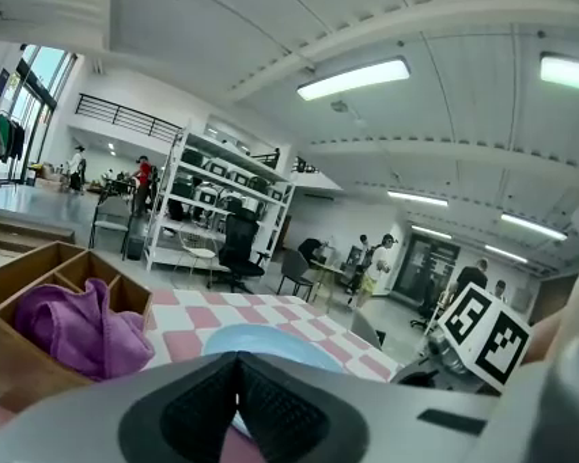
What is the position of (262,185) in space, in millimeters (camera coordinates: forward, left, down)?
(3274, 409, -751)

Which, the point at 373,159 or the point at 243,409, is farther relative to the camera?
the point at 373,159

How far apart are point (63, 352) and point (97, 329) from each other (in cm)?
3.0

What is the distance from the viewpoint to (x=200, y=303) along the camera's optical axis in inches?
16.79

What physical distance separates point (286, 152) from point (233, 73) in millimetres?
1779

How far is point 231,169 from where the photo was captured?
2902 mm

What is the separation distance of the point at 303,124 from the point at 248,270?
8.936 ft

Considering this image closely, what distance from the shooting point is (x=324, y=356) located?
1.146 feet

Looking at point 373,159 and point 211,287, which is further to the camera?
point 373,159

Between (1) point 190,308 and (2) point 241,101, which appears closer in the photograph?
(1) point 190,308

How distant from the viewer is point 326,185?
5.547m

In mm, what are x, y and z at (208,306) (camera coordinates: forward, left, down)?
(432, 185, 176)

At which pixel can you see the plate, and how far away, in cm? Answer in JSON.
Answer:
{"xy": [272, 342], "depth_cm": 36.1}

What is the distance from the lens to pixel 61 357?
0.064 metres

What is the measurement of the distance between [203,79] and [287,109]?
1.380 m

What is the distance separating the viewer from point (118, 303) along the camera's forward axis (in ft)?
0.723

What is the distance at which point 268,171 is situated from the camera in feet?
11.015

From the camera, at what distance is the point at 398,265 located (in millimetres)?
6149
